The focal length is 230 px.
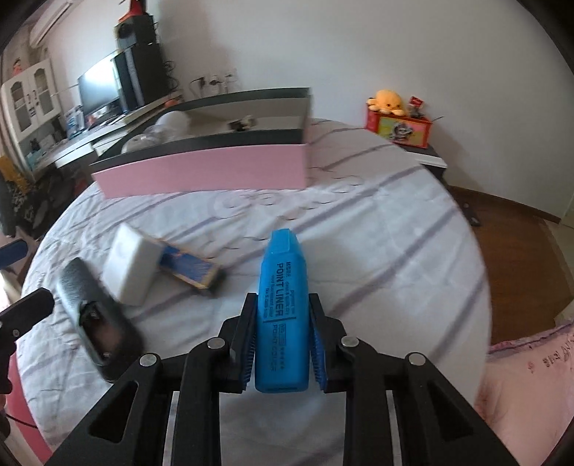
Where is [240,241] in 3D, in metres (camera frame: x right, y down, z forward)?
(-0.034, 0.006, 0.163)

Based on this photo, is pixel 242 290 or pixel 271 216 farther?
pixel 271 216

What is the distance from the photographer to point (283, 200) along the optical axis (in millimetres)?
193

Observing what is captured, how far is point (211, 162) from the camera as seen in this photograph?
0.640 ft

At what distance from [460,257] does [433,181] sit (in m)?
0.11

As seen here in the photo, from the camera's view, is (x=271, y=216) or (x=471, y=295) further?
(x=271, y=216)

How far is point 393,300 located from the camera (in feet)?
0.39

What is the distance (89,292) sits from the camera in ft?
0.39

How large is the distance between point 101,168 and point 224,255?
0.724 ft

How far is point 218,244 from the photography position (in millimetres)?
162

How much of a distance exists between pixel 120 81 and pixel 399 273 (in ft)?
4.47

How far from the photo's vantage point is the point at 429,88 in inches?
35.06

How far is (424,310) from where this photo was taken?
0.363ft

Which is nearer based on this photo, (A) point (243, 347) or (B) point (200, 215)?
(A) point (243, 347)

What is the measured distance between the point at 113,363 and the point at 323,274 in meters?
0.14

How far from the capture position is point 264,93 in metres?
0.34

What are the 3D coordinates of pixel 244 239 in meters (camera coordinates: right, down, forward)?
(-0.031, 0.005, 0.163)

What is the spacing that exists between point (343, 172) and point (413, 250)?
0.11m

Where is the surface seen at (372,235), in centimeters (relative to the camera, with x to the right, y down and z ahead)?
(6.2, 0.2, 15.6)

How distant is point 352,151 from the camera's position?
0.25 meters

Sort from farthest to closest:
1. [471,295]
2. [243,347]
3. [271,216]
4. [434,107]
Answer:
[434,107], [271,216], [471,295], [243,347]

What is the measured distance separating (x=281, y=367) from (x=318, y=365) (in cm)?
1.6

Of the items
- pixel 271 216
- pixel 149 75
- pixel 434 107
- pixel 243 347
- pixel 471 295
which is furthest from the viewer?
pixel 434 107
